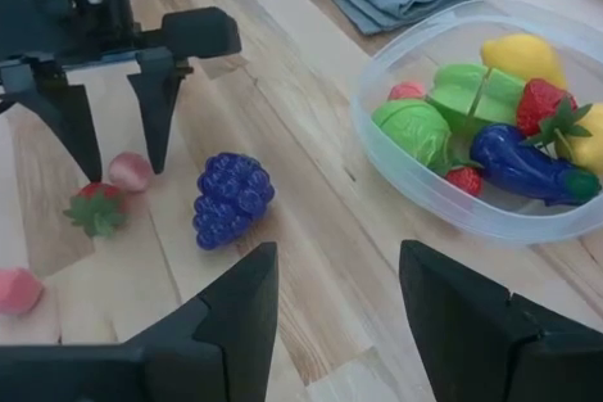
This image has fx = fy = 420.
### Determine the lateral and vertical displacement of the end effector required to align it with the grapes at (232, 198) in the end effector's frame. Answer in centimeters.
It's 5.1 centimeters to the left and 4.0 centimeters down in the gripper's frame.

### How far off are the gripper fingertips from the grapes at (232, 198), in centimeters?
Around 15.2 centimeters to the grapes at (232, 198).

